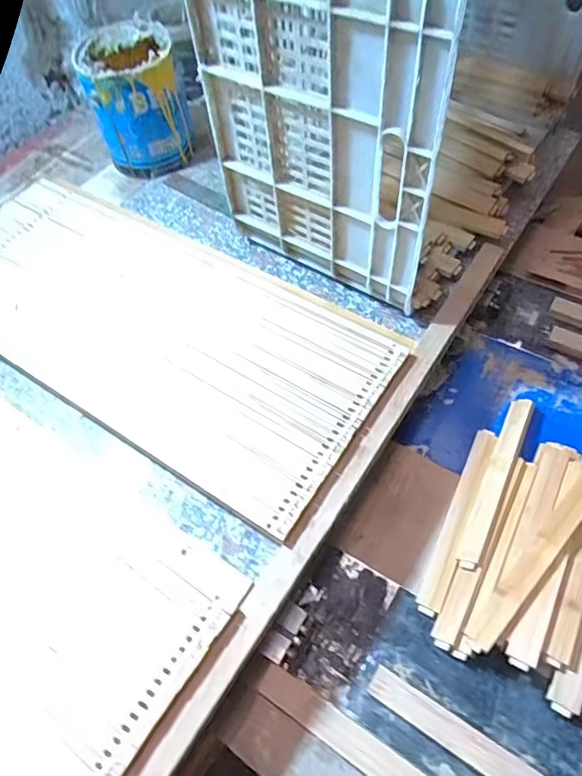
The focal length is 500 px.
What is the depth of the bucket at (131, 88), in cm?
82.7
